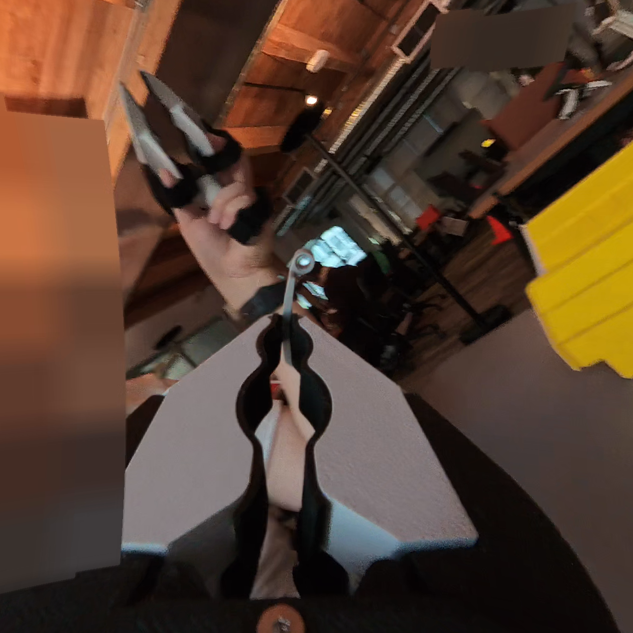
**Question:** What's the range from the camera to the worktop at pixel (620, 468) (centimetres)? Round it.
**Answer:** 24 centimetres.

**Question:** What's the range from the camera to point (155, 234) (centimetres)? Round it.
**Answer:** 368 centimetres.

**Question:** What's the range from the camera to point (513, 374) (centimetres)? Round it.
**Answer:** 44 centimetres.

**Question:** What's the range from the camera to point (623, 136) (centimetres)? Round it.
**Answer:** 247 centimetres.

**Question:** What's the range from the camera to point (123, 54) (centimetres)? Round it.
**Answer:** 299 centimetres.

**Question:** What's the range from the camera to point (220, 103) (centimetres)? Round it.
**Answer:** 289 centimetres.

